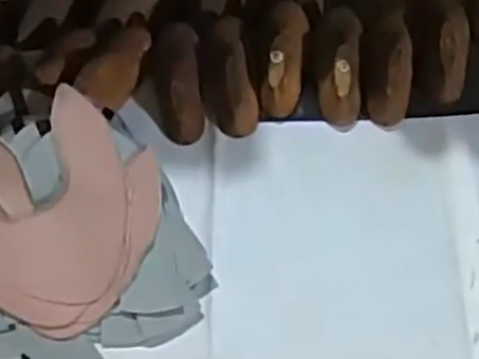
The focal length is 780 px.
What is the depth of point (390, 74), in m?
0.754
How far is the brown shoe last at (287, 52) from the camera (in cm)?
78.2
